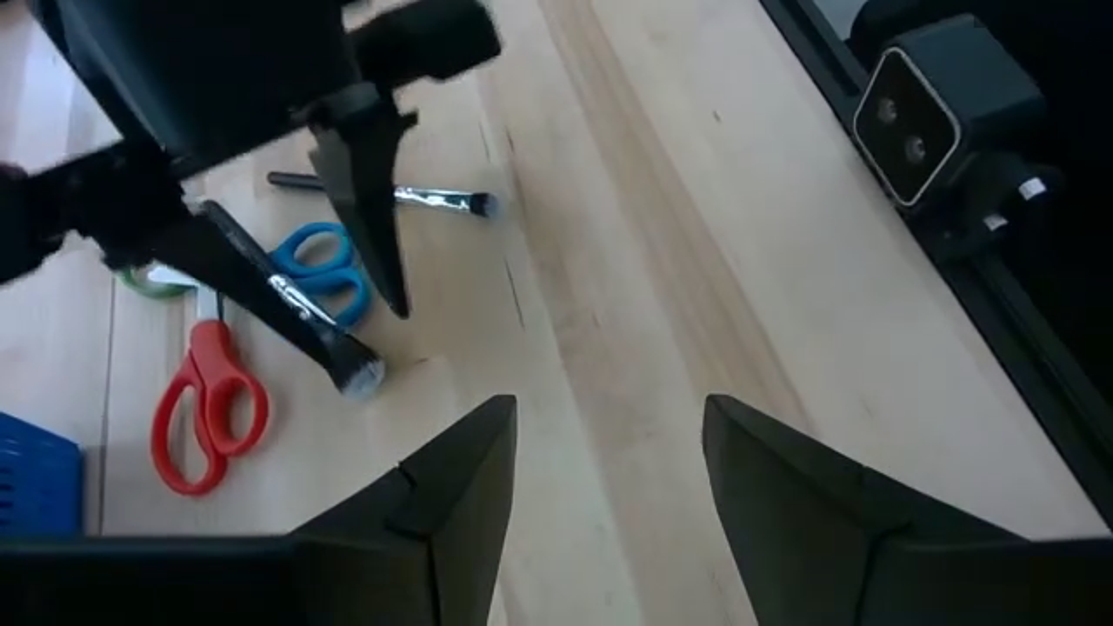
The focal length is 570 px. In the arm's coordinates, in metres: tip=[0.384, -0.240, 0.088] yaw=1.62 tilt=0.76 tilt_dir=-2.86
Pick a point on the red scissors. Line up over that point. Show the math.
Red scissors: at (206, 406)
Where the gripper would land: (653, 476)
Gap right in the image ≈ -0.195 m
Gap up in the image ≈ 0.035 m
Image right, in the arm's axes = (cos(yaw), sin(yaw)) = (cos(1.62), sin(1.62)) = (-0.049, 0.999)
Image up, in the arm's axes = (-sin(yaw), cos(yaw)) = (-0.999, -0.049)
Move = gap right × image right + gap up × image up = -0.195 × (-0.049, 0.999) + 0.035 × (-0.999, -0.049) = (-0.025, -0.197) m
Target = tip + move = (0.384, -0.240) + (-0.025, -0.197) = (0.359, -0.437) m
Length of the move = √((-0.025)² + (-0.197)²) = 0.199 m
Already lined up (within 0.02 m)? 0.199 ≥ 0.02, so no
